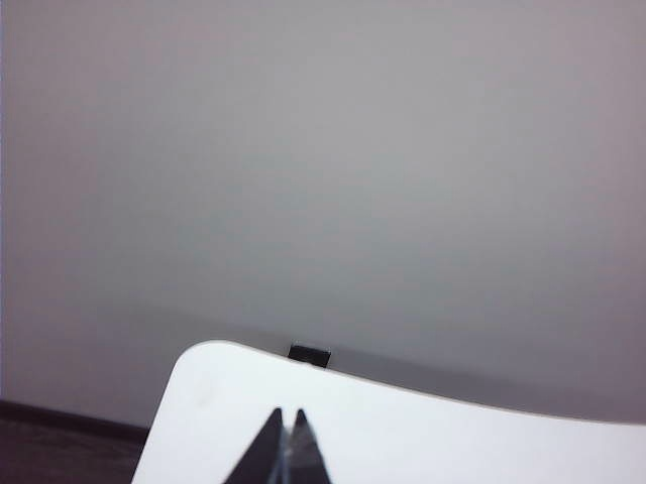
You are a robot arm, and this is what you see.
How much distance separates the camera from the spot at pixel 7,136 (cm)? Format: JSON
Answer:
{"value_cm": 77.2}
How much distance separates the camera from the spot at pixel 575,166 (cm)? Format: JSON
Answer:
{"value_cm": 76.3}
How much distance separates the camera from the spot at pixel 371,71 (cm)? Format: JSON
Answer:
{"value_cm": 69.7}
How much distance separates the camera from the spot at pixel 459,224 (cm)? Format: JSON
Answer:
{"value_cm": 81.6}
